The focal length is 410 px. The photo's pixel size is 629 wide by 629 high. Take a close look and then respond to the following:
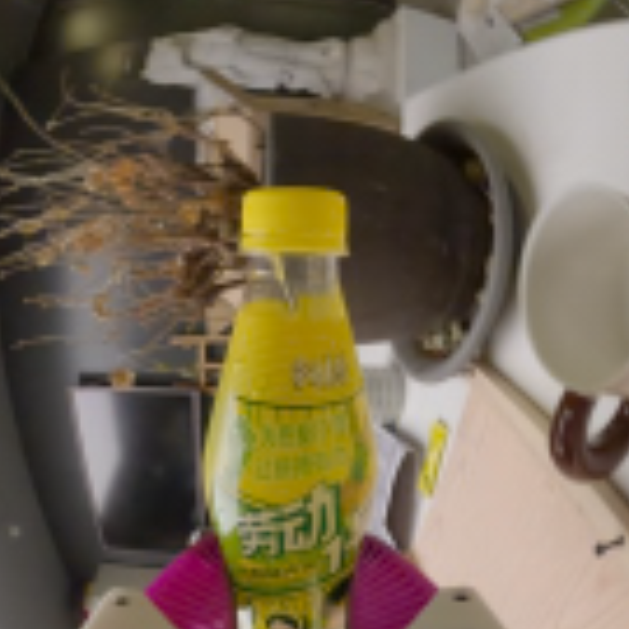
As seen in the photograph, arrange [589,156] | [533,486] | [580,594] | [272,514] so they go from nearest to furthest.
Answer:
[272,514], [580,594], [589,156], [533,486]

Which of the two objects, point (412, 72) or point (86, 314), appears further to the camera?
point (86, 314)

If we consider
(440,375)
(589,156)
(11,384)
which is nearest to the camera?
(589,156)

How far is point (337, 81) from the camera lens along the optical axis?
1.889 m

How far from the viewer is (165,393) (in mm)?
2458

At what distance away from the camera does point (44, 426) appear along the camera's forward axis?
2.437 metres

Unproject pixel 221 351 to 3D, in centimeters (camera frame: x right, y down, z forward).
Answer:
(-58.8, 22.7, 253.1)

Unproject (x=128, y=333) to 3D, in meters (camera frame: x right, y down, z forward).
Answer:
(-1.176, 0.090, 2.399)

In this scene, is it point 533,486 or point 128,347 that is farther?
point 128,347

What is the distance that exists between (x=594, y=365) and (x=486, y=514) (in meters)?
0.217

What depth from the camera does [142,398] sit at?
2.438 metres

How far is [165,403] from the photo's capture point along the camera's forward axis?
8.104 feet

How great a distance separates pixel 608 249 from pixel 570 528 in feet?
0.595

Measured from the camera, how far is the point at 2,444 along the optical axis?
83.92 inches

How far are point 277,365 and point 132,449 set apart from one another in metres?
2.856

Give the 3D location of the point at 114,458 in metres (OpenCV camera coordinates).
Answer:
(-1.417, 0.984, 2.501)

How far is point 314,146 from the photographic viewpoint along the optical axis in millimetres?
297

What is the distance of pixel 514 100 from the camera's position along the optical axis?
0.292 m

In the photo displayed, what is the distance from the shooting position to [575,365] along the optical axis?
6.23 inches

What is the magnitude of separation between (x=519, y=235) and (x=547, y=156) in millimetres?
75

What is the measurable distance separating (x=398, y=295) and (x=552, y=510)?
8.11 inches

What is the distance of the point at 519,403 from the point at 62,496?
345.2cm
